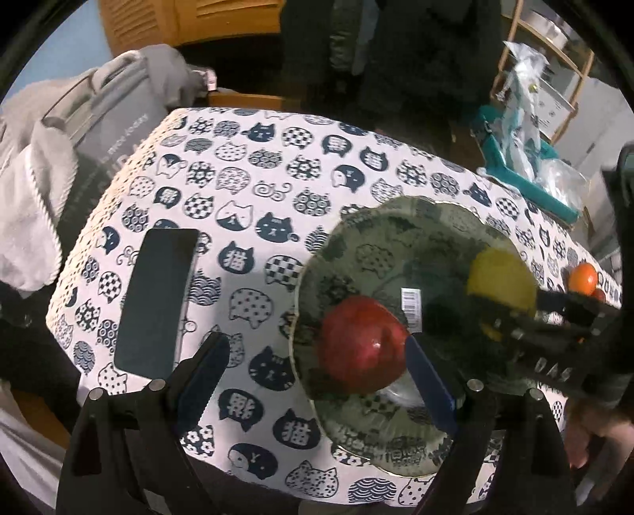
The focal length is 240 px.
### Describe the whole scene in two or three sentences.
A round table with a patterned cloth holds a dark phone and a see-through bowl with a red fruit and a yellowish fruit in it. Small orange fruits sit near the right edge, and black gripper parts reach in from the bottom and right. Grey fabric lies at the left, and a teal bin holding clear plastic is in the background.

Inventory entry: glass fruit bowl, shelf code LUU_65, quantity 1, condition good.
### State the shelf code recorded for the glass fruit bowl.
The shelf code for the glass fruit bowl is LUU_65.

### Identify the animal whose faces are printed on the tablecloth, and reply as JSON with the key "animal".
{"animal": "cat"}

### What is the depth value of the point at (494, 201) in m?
~0.263 m

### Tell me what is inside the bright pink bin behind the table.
The bin is teal; it holds clear plastic.

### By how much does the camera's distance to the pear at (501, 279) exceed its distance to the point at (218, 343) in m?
~0.036 m

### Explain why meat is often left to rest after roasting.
Resting lets the juices settle back through the meat, so less runs out when it is carved.

